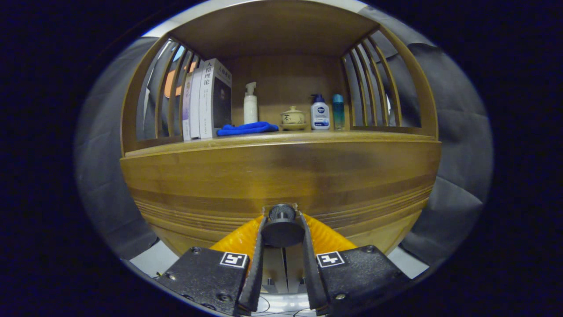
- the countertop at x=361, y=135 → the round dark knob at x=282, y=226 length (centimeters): 12
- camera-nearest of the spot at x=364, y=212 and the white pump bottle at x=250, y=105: spot at x=364, y=212
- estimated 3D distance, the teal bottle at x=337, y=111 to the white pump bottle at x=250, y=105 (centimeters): 29
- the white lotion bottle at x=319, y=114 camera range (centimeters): 43
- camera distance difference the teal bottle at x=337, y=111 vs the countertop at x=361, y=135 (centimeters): 31
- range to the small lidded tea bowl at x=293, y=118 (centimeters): 39
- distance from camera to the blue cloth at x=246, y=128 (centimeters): 34
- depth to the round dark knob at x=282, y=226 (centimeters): 10
